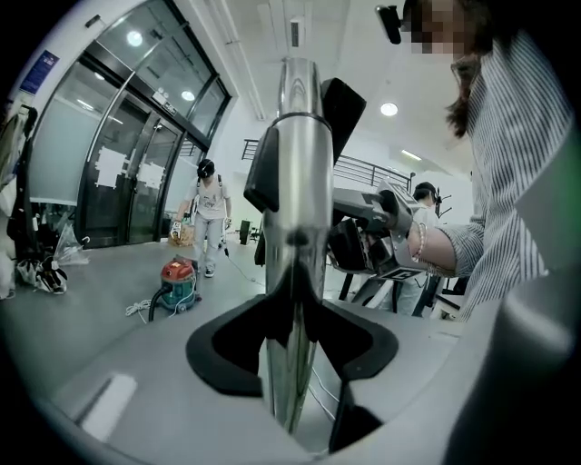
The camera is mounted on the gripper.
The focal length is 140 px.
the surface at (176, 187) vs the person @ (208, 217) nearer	The person @ (208, 217).
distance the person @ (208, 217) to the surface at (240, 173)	335 cm.
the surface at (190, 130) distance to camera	230 cm.
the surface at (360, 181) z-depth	409 cm.
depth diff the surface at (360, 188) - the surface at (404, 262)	394 cm.
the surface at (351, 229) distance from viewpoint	20 cm.
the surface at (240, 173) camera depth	447 cm.
